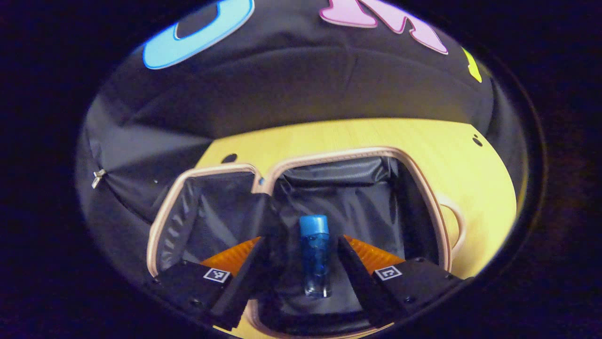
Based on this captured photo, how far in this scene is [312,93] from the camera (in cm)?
31.3

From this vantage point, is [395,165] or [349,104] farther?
[349,104]

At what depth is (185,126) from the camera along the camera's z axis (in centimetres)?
35.3

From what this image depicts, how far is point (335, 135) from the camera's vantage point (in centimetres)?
39.8

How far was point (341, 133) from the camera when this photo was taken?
1.311ft

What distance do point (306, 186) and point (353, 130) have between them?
0.249 m

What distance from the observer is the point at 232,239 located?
17.9 cm

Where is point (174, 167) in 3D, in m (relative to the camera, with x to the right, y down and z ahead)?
(-0.520, -0.024, 0.441)

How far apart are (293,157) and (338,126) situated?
0.242 m

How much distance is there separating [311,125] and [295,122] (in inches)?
2.12

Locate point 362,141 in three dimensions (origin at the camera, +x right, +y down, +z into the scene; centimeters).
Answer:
(15.2, -9.4, 37.1)

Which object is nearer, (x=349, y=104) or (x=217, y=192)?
(x=217, y=192)

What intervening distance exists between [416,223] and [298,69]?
37.6 centimetres

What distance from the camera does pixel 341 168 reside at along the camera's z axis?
24.4cm

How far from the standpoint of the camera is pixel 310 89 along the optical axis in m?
0.301

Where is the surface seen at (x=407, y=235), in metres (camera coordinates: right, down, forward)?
(0.151, 0.104, 0.165)

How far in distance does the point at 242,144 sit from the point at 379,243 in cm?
45.6

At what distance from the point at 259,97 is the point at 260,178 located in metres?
0.234

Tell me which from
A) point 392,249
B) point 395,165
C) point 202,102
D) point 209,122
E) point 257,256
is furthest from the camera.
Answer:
point 209,122

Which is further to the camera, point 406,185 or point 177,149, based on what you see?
point 177,149

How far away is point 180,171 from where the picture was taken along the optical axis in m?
0.471

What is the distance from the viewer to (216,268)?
0.227 ft

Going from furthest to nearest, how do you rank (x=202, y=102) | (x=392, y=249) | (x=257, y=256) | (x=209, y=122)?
1. (x=209, y=122)
2. (x=202, y=102)
3. (x=392, y=249)
4. (x=257, y=256)
